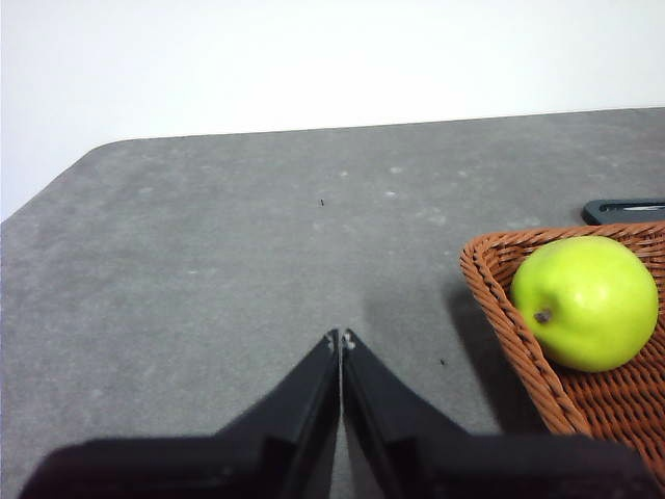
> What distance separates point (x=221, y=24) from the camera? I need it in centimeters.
~65.0 cm
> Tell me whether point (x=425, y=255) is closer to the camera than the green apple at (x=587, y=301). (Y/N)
N
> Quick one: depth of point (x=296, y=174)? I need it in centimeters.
~58.6 cm
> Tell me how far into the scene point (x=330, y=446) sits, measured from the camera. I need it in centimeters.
~11.3 cm
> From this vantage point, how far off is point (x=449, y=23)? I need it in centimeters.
~67.2 cm
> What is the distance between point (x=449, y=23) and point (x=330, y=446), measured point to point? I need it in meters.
~0.688 m
